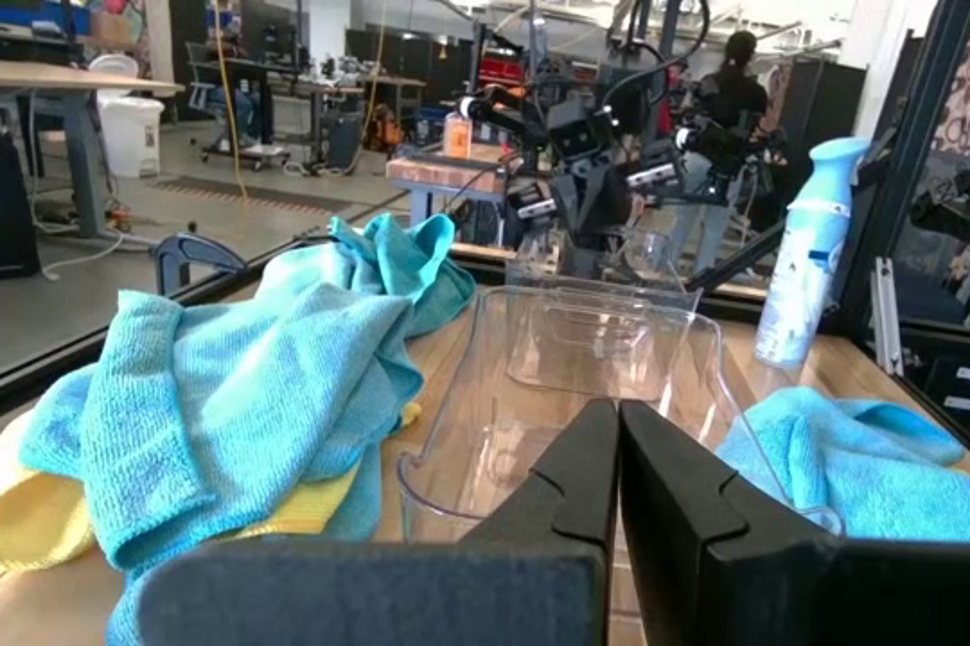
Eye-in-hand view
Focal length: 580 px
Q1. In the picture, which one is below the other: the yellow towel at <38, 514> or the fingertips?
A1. In the picture, the yellow towel at <38, 514> is below the fingertips.

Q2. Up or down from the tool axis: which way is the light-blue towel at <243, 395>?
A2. In the tool frame, the vertical direction toward the light-blue towel at <243, 395> is down.

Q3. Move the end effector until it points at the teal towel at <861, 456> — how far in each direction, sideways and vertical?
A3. In the plane at right angles to the fingers, the tool must move to align with the teal towel at <861, 456> by 0.171 m right and 0.142 m down.

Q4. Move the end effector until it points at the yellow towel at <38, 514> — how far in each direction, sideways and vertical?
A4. In the plane at right angles to the fingers, the tool must move to align with the yellow towel at <38, 514> by 0.260 m left and 0.119 m down.

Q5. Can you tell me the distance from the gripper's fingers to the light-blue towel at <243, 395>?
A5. The distance from the fingertips to the light-blue towel at <243, 395> is 0.263 m.

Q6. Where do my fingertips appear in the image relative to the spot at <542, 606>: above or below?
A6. In the image, the fingertips are above the spot at <542, 606>.

